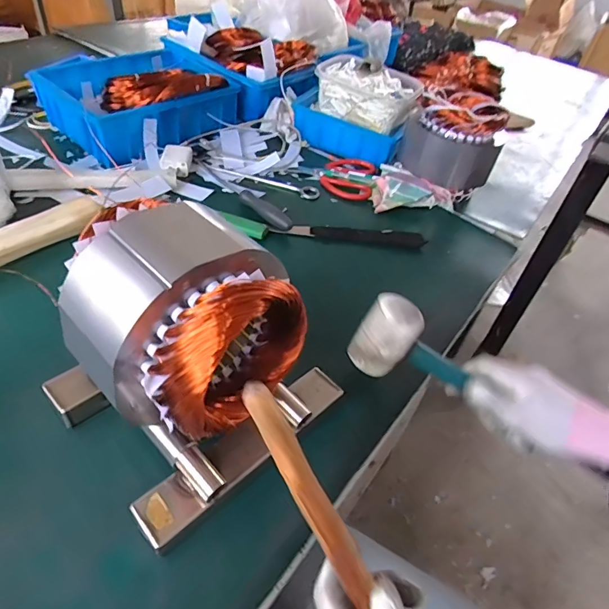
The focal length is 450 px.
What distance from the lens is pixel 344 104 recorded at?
72.7cm

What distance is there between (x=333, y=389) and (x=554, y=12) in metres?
2.728

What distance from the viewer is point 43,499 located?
1.105 ft

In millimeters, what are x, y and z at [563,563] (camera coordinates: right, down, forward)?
(607, 607, 1047)

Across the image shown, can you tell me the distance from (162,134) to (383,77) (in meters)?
0.369

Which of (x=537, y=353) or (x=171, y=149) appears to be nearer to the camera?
(x=171, y=149)

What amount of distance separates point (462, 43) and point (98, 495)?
1.363 metres

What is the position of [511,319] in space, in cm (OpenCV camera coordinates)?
(52.4, 3.9, 112.9)

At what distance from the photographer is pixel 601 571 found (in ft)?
3.376

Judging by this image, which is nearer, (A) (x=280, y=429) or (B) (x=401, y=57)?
(A) (x=280, y=429)

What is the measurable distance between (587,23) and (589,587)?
250.8 cm

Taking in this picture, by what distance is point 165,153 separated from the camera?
27.29 inches

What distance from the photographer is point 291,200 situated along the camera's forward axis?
670 mm

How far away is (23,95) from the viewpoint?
0.778 m

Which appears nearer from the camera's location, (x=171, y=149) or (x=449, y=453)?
(x=171, y=149)

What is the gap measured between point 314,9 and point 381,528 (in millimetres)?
1140

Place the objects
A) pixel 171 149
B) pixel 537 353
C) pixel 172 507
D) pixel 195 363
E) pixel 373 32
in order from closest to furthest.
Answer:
pixel 195 363 < pixel 172 507 < pixel 171 149 < pixel 373 32 < pixel 537 353

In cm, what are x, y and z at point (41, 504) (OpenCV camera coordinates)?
(-19.7, 15.0, 33.4)

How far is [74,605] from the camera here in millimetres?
300

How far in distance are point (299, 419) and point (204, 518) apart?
10.3cm

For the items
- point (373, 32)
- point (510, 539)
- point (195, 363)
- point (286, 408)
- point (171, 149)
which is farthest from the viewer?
point (510, 539)

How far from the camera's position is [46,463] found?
0.357m

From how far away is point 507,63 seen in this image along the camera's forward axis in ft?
6.647
